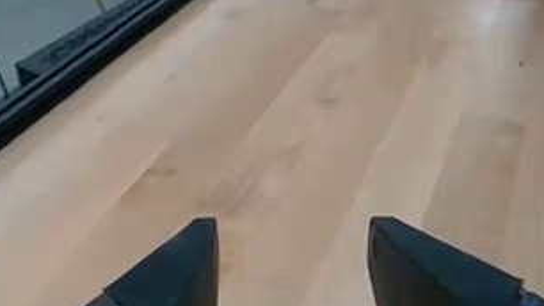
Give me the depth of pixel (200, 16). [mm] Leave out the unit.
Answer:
590
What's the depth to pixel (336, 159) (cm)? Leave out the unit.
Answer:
42.1
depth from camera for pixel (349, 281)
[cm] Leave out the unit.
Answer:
33.6
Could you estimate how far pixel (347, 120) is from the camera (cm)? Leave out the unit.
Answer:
45.7
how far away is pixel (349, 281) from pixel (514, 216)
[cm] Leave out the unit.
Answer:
12.4
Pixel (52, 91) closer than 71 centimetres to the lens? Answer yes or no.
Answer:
Yes.
